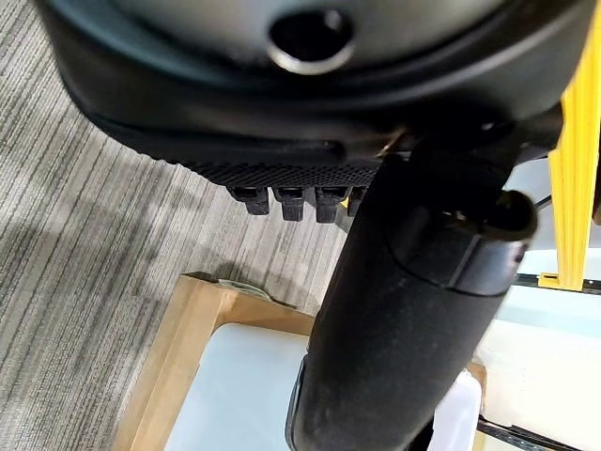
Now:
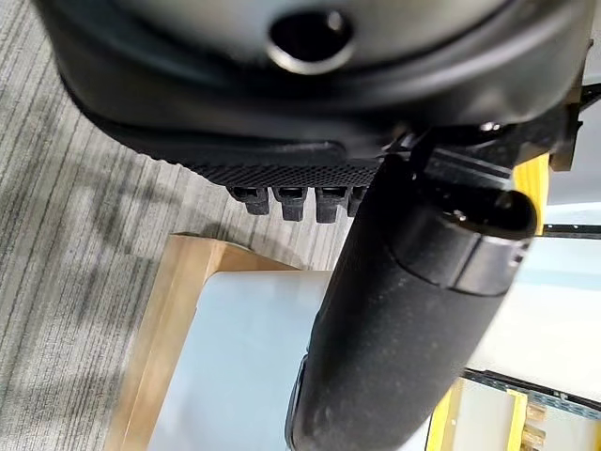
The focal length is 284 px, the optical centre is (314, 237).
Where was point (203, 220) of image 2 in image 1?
[217, 259]
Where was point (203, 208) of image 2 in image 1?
[218, 247]
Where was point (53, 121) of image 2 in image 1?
[71, 160]
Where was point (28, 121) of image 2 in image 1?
[45, 159]
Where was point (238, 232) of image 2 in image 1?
[252, 272]
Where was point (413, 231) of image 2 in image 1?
on the gripper
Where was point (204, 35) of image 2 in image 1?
on the gripper
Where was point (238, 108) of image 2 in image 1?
on the gripper
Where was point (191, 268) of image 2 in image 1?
[198, 315]
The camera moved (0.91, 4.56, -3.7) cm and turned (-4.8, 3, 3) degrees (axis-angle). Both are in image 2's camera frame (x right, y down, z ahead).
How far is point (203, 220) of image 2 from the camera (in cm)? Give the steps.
In image 1: (217, 259)
Lens distortion: small
With the camera's turn undone = (217, 259) rotated by (4.8, -3, -3) degrees = (201, 241)
Shift in y = 241 − 220 = 21 px
Pixels from centre = 241 − 237 = 4 px
Depth = (focal length × move down − pixels from centre × move ahead) / shift = (284 × 4.56 − 4 × (-3.7)) / 21 = (1295.04 − (-14.8)) / 21 = 1309.84 / 21 = 62.4 cm
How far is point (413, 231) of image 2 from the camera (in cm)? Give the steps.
In image 1: it moves with the camera, so can't triangulate
Depth ≈ 6.4 cm
